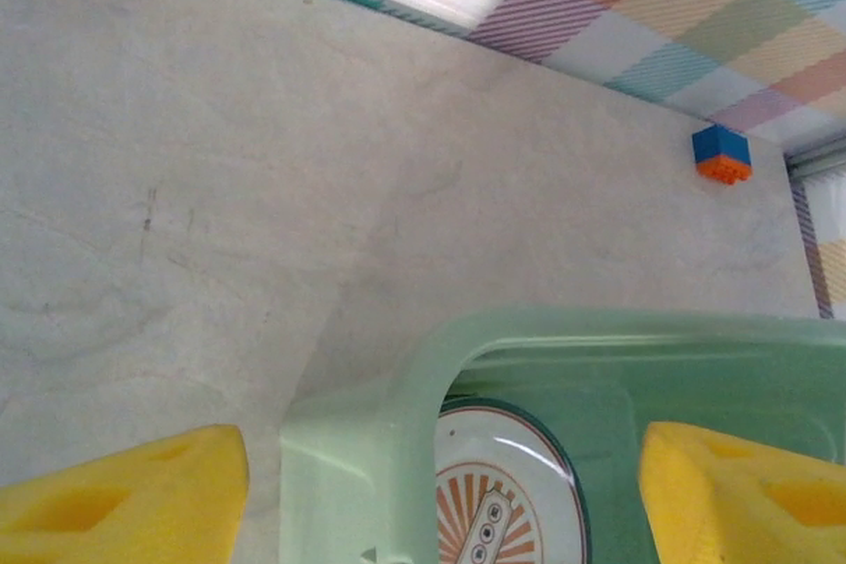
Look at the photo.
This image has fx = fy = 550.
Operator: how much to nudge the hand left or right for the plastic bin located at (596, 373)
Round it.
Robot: 5 in right.
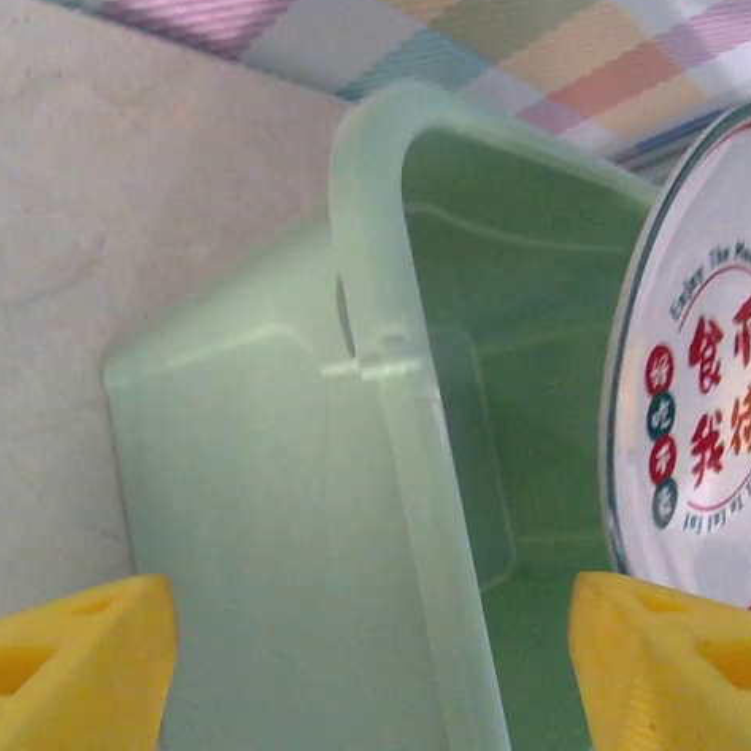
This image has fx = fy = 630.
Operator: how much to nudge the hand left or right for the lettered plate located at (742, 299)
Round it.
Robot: 5 in right.
